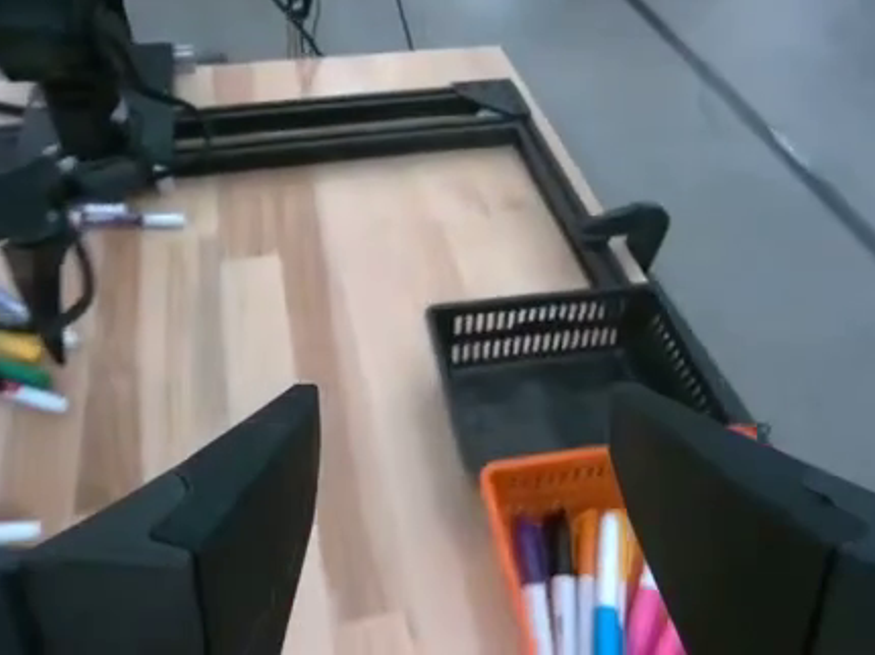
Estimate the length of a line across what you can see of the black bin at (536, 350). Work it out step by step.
Real size ≈ 15.0 cm
Edge pixels: (446, 391), (684, 343)
Size in the image = √((684 - 446)² + (391 - 343)²) = 243 px
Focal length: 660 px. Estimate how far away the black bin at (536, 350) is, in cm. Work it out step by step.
Depth = focal length × real size / size in the image = 660 × 15.0 / 243 = 40.7 cm
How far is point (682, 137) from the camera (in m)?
2.06
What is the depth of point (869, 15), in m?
2.69
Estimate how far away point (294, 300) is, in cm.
47.4
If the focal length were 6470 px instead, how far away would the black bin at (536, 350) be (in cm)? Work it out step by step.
Depth = focal length × real size / size in the image = 6470 × 15.0 / 243 = 399.4 cm
